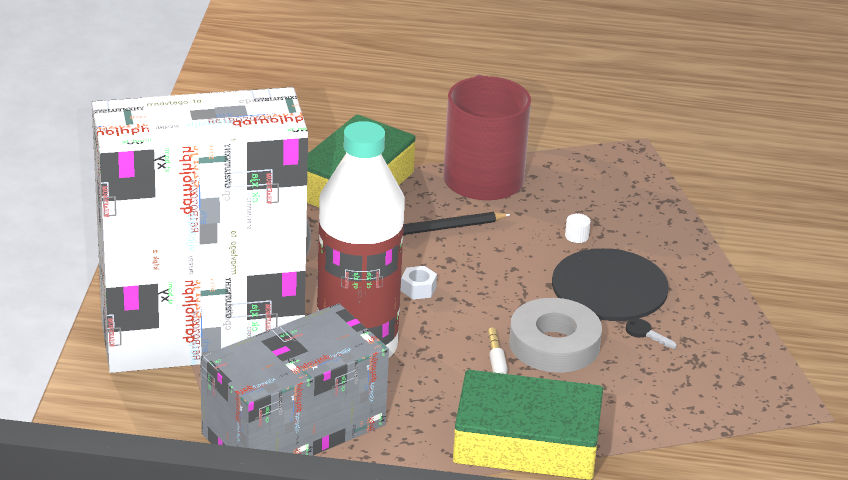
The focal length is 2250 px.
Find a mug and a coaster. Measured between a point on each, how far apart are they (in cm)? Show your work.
Mug: at (486, 137), depth ≈ 188.9 cm
Coaster: at (611, 283), depth ≈ 182.8 cm
Offset across the image ≈ 15.7 cm
Depth offset = 188.9 - 182.8 = 6.1 cm
Straight-line distance = √(offset across the image² + depth offset²) = √(15.7² + 6.1²) = 16.8 cm
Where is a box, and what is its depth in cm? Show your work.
Pixel: (296, 386)
Opposite edges: (201, 427), (388, 355)
Apparent size = √((388 - 201)² + (427 - 355)²) = 200 px
Actual size ≈ 14.7 cm
Depth = focal length · actual size / apparent size = 2250 · 14.7 / 200 = 165.4 cm
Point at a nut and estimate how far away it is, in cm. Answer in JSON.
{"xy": [418, 282], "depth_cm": 180.1}
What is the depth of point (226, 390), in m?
1.596
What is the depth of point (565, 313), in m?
1.767
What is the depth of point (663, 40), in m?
2.166
